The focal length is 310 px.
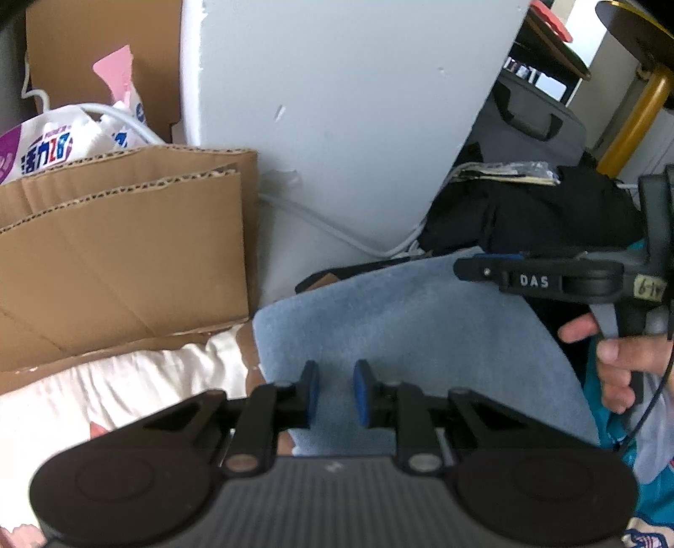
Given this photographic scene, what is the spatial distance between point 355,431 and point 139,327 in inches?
9.09

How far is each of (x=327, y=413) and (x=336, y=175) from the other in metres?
0.191

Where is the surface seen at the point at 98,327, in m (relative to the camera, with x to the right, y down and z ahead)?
(-0.225, 0.030, 0.235)

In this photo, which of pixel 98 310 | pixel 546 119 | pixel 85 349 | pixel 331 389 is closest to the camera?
pixel 331 389

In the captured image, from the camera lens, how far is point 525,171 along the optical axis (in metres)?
0.433

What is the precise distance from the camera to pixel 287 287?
354 millimetres

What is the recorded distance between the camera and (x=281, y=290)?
1.159ft

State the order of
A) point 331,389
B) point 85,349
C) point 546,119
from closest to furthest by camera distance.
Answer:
point 331,389 < point 85,349 < point 546,119

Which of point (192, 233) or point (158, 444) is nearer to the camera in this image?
point (158, 444)

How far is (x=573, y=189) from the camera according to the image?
0.367m

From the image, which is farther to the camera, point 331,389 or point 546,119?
point 546,119

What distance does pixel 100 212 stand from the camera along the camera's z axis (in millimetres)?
139

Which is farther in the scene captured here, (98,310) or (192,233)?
(98,310)

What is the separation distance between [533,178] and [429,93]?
0.349 meters

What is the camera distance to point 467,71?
189 mm

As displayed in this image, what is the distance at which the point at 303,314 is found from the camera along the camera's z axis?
17.0 centimetres

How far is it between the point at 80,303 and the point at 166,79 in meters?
0.364

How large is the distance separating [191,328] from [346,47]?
0.283 m

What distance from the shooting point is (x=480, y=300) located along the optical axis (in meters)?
0.217

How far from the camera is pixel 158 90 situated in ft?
1.118

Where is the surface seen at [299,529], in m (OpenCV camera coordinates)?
(-0.006, 0.040, 0.042)

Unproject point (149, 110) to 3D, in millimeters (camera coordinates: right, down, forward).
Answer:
(-286, -289, 358)

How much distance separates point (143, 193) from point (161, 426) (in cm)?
12.8
